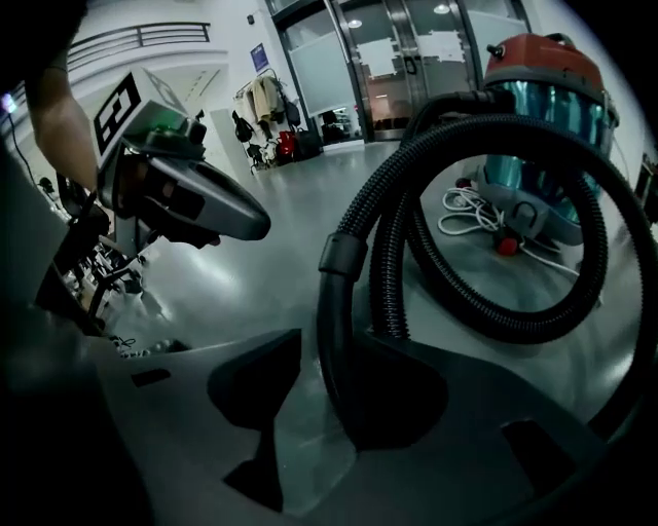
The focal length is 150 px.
The distance from the camera to the surface at (187, 269) comes out to 51 centimetres.
The surface at (252, 171) appears at a camera distance of 265 centimetres.
From the viewpoint of this photo, the surface at (289, 297) is 31 centimetres away.
The surface at (292, 158) is more remote from the camera than the surface at (450, 200) by 182 centimetres.
The depth of the surface at (253, 143) is 254 centimetres.
Looking through the camera, the surface at (288, 134) is about 202 centimetres away.
